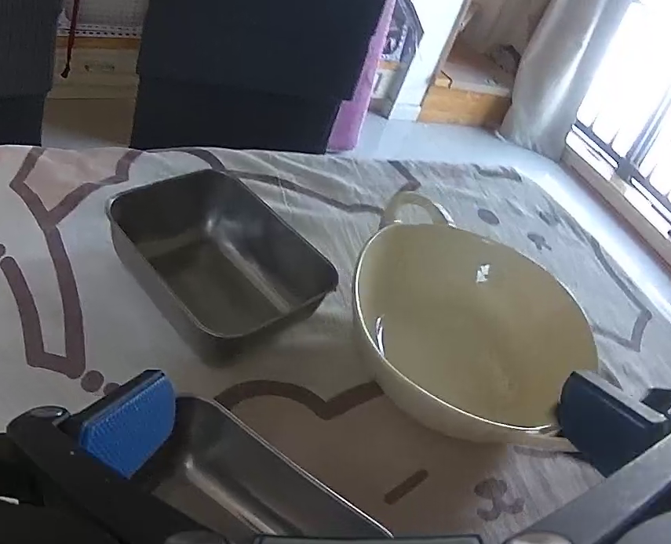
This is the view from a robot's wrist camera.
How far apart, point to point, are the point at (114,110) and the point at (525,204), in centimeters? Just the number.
166.5
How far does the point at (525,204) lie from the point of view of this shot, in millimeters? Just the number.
626
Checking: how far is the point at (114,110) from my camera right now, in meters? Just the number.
1.881
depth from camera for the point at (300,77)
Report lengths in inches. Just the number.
38.4
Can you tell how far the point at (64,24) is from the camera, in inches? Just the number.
65.5
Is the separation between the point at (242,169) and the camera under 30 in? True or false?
true
